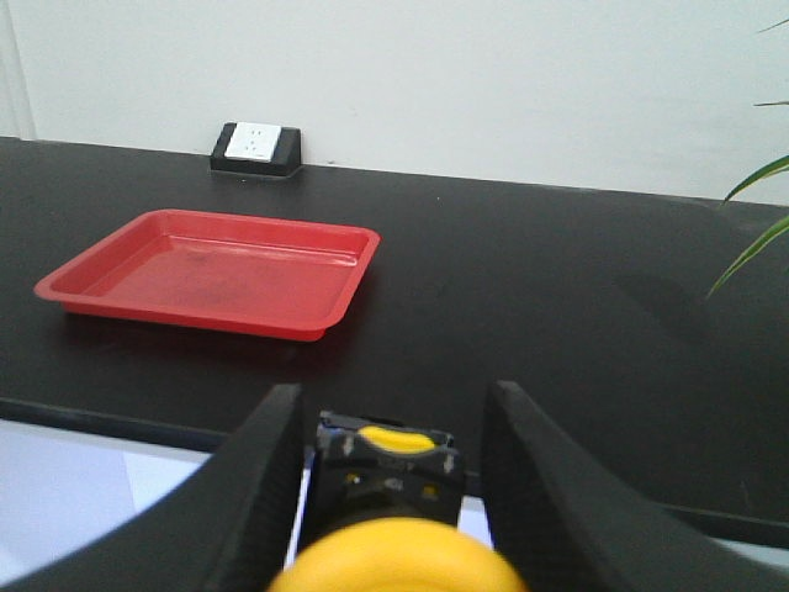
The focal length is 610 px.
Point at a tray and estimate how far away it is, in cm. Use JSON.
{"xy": [197, 323], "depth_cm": 63.0}
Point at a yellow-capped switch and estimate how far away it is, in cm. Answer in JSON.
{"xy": [393, 561], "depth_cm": 12.2}
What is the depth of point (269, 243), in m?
0.837
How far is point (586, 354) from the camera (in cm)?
63.0
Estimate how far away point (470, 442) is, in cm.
50.8
